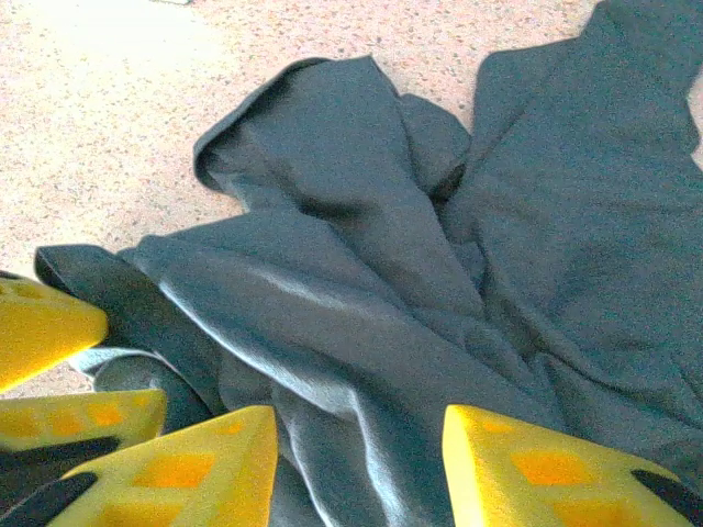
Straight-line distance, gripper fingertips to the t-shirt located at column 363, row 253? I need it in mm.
around 102mm
